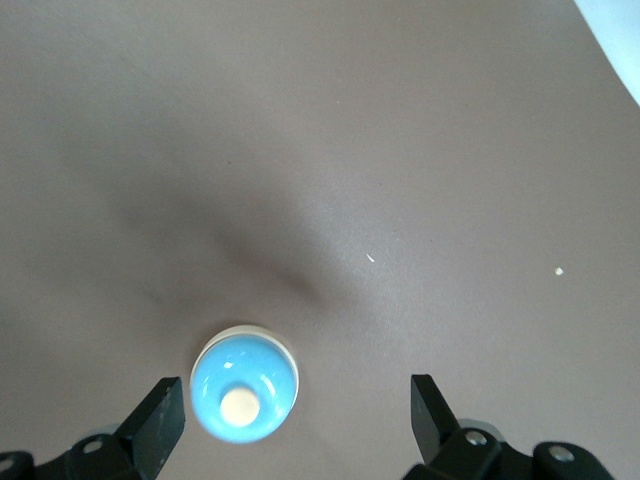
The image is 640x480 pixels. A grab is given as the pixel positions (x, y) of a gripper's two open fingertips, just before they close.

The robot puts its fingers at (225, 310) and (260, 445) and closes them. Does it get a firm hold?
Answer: Yes

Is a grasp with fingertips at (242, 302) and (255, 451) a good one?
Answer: Yes

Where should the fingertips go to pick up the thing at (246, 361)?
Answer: [[179, 360], [312, 391]]

